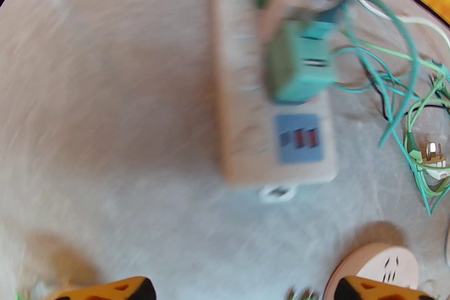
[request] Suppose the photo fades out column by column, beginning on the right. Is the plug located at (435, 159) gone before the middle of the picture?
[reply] Yes
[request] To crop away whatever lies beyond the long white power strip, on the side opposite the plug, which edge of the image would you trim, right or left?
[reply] Left
